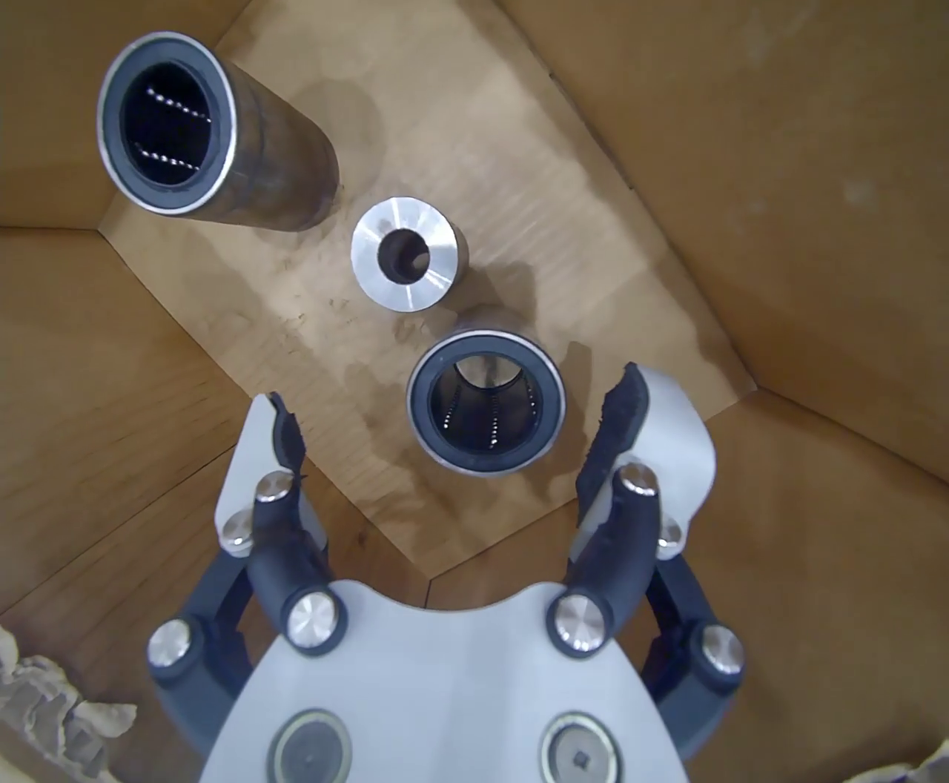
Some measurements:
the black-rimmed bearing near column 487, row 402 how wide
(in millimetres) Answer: about 49mm
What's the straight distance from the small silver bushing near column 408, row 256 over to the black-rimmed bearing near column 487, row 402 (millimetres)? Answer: about 71mm
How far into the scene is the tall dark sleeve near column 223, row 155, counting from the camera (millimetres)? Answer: about 96mm
